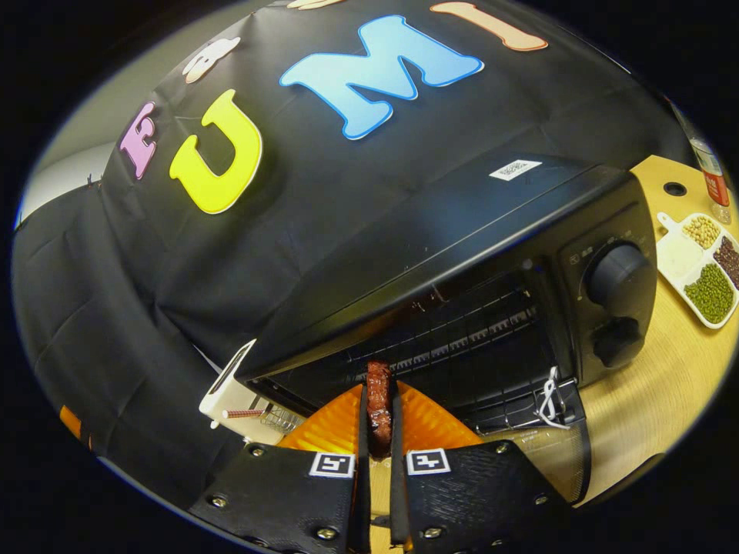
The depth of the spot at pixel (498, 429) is 14.2 cm.
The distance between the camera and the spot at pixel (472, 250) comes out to 9.5 cm.
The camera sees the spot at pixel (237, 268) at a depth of 56.7 cm.
